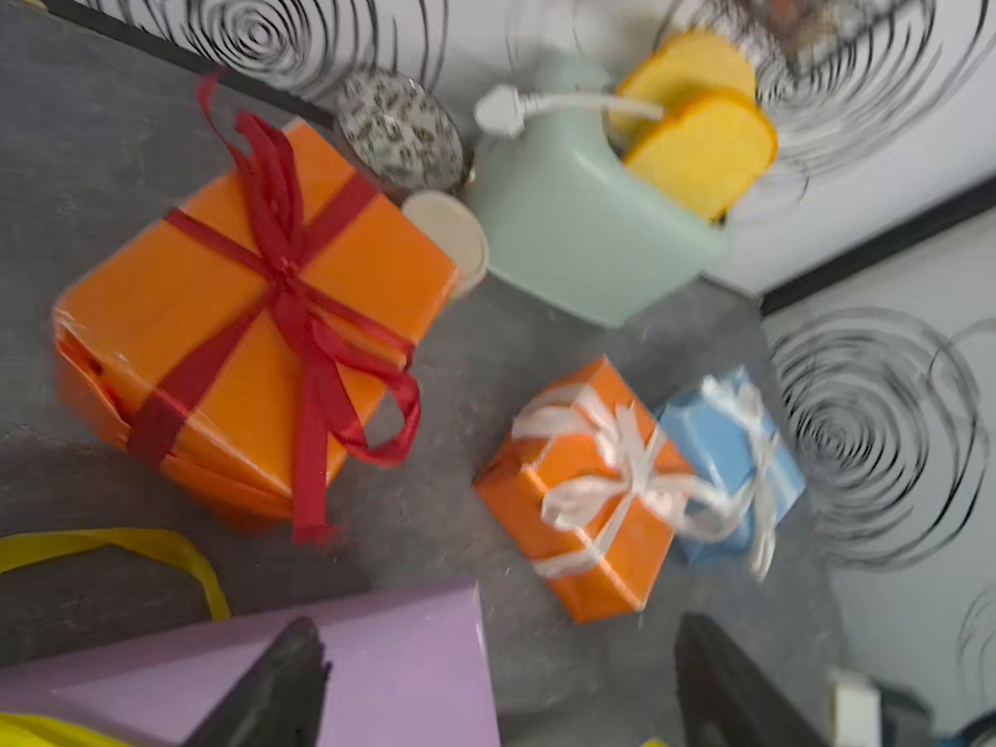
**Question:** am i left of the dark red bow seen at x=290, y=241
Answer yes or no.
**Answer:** No.

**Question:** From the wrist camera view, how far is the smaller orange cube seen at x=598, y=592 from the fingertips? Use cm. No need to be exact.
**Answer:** Estimated at 34 centimetres.

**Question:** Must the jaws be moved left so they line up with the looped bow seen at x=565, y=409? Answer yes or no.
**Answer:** No.

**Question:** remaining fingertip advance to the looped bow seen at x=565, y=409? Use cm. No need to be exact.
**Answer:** About 28 centimetres, forward only.

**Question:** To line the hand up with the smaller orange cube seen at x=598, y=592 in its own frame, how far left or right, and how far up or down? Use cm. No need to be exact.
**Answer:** Move the gripper 7 centimetres to the right and 26 centimetres down.

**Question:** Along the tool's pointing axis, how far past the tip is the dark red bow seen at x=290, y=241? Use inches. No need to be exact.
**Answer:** 9 inches.

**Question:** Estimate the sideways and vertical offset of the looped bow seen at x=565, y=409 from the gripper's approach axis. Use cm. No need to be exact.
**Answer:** In the gripper frame, pointing the fingers straight at the looped bow seen at x=565, y=409 calls for a shift of 5 centimetres to the right and 16 centimetres down.

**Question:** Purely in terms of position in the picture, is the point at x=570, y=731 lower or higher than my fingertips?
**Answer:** The point at x=570, y=731 is lower in the picture.

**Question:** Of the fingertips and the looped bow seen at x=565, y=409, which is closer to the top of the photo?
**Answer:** The looped bow seen at x=565, y=409 is closer to the top edge than the fingertips.

